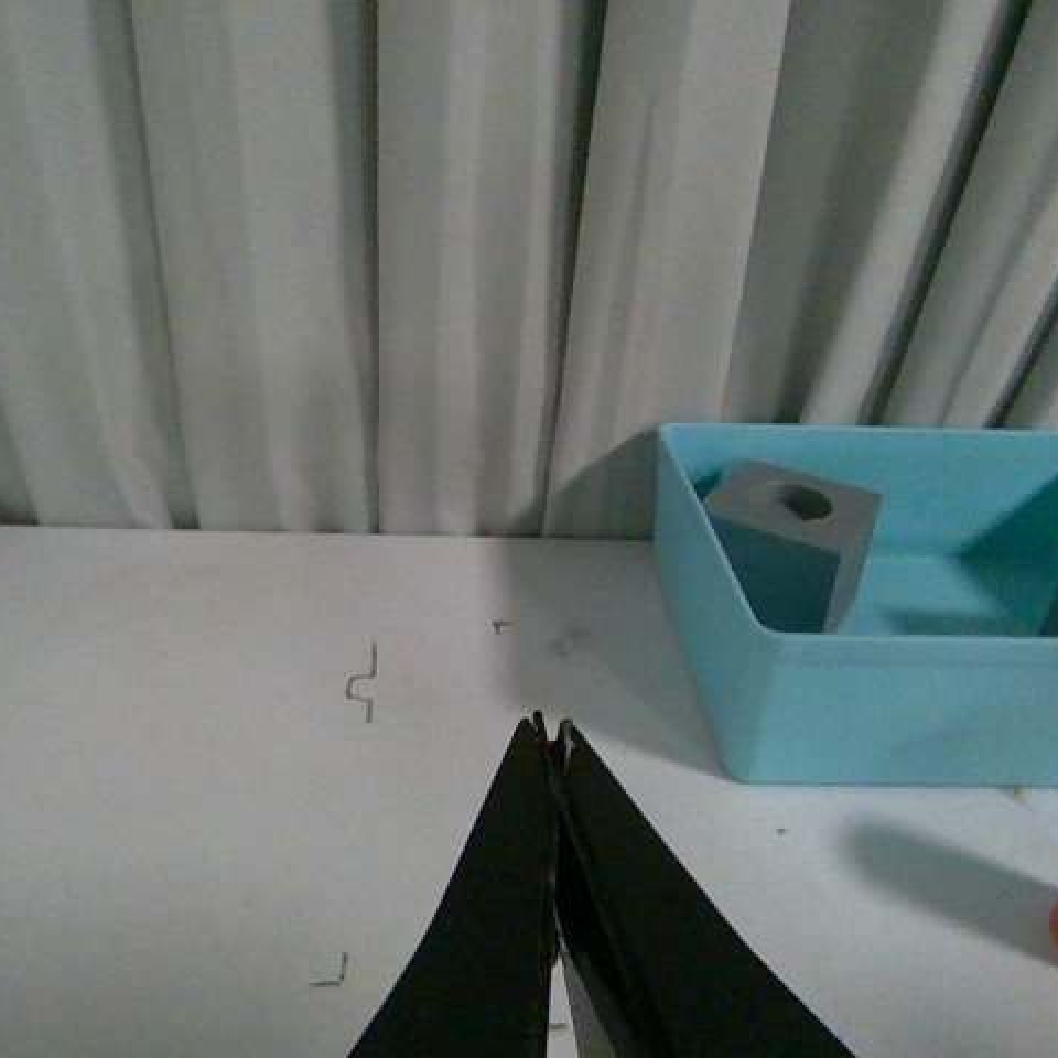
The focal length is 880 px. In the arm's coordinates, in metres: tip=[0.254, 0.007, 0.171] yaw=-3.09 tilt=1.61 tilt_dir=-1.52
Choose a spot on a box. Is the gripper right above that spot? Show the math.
Box: at (913, 717)
Where the gripper would land: below the image
Error right in the image: about 0.226 m
Error up in the image: about 0.253 m
Image right, in the arm's axes = (cos(yaw), sin(yaw)) = (cos(-3.09), sin(-3.09)) = (-0.999, -0.052)
Image up, in the arm's axes = (-sin(yaw), cos(yaw)) = (0.052, -0.999)
Move = error right * image right + error up * image up = 0.226 * (-0.999, -0.052) + 0.253 * (0.052, -0.999) = (-0.213, -0.264) m
Target = tip + move = (0.254, 0.007) + (-0.213, -0.264) = (0.041, -0.257) m
Length of the move = sqrt((-0.213)^2 + (-0.264)^2) = 0.339 m
Lined up (within 0.02 m)? 0.339 >= 0.02, so no
